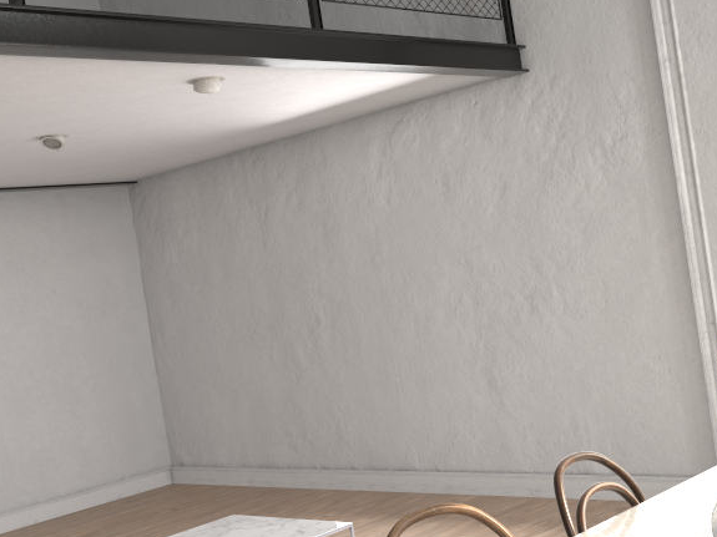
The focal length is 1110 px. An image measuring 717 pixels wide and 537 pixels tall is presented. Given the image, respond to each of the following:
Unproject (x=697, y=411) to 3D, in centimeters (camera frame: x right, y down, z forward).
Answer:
(177, 75, 564)

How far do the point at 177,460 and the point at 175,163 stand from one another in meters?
2.47

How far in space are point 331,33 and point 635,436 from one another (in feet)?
8.87

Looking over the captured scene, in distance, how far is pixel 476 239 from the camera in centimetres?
660

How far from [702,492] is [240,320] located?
588 centimetres

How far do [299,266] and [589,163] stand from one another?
253cm

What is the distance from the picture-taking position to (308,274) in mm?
7730

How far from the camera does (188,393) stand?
8909 mm

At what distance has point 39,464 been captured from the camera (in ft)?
27.7

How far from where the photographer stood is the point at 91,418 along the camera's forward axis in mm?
8768

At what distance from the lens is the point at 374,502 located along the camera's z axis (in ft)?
23.2

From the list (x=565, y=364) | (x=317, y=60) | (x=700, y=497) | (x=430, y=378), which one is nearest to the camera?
(x=700, y=497)

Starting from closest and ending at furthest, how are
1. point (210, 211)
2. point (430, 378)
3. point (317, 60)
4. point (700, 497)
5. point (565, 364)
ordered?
point (700, 497) < point (317, 60) < point (565, 364) < point (430, 378) < point (210, 211)

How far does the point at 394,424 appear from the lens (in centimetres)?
727

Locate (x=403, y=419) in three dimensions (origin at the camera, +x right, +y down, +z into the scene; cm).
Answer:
(29, 98, 721)

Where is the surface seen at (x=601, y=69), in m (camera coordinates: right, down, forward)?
(1.30, -1.07, 5.85)

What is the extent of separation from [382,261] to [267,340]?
1.36 m

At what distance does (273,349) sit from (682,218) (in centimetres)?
352

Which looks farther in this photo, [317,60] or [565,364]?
[565,364]

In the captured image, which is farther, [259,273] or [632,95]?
[259,273]

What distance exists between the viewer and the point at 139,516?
7947mm

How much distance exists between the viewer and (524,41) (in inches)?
244
